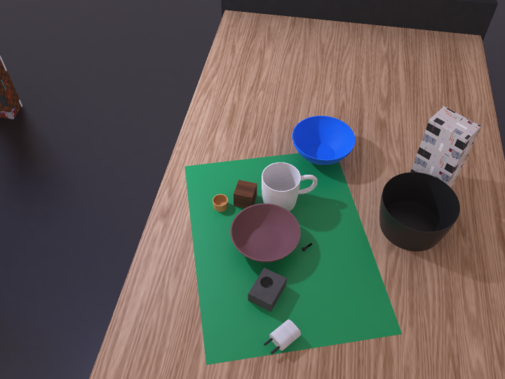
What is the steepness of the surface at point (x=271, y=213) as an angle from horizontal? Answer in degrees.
53
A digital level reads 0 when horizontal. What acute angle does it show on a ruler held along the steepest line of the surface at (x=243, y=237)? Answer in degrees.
36
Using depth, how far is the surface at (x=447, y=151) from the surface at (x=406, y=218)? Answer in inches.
6.5
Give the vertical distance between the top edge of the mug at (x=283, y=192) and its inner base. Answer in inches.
2.9
